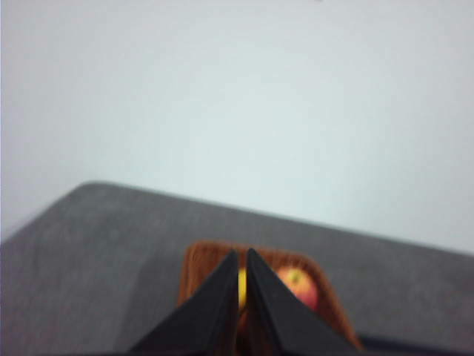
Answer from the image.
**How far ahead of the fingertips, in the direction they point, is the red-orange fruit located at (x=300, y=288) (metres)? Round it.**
0.23 metres

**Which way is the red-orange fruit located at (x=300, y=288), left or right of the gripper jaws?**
right

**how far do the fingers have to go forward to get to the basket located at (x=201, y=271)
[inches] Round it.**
11 inches

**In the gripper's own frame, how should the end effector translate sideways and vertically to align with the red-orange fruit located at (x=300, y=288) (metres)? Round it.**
right 0.07 metres and down 0.19 metres

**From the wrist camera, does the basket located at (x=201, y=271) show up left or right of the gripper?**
left

